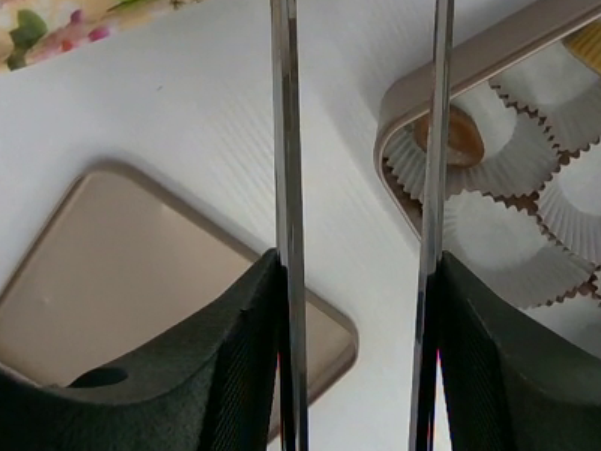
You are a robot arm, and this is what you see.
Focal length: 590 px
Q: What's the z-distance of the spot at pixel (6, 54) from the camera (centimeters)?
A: 29.0 centimeters.
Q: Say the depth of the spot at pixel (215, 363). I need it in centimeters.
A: 8.1 centimeters.
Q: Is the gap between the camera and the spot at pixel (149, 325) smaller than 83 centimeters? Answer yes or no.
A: Yes.
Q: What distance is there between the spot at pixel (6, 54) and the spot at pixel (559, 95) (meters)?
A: 0.261 meters.
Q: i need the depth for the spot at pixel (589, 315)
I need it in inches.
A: 11.6 inches.
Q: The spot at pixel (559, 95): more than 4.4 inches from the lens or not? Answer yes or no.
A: Yes.
